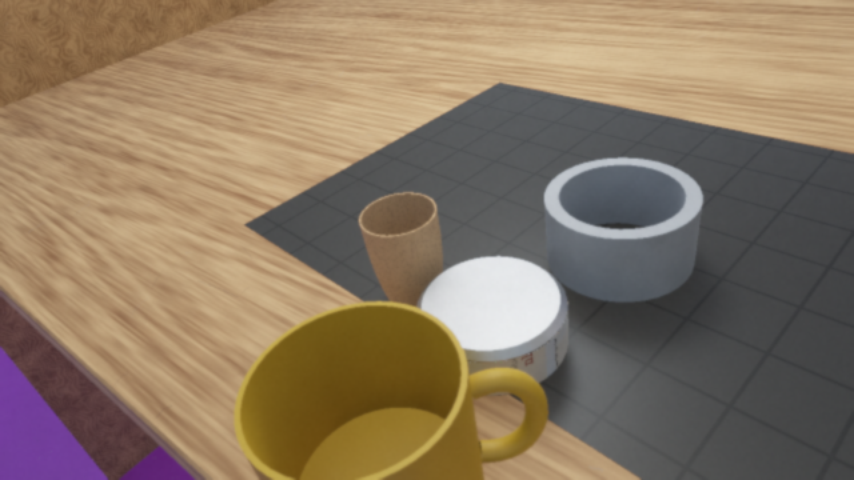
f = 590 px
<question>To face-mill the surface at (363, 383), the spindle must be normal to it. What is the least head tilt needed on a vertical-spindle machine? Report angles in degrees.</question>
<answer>89 degrees.</answer>
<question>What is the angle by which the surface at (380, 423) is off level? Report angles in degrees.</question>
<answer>0 degrees.</answer>
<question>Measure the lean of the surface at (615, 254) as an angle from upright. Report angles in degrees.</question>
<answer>0 degrees.</answer>
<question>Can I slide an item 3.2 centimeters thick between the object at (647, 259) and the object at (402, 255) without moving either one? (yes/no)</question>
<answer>Yes.</answer>
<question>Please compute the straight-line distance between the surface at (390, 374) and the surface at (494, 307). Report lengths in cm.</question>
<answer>6.8 centimeters.</answer>
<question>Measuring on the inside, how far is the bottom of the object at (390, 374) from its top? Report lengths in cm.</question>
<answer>7.3 centimeters.</answer>
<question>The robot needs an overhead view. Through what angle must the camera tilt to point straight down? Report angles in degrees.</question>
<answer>55 degrees.</answer>
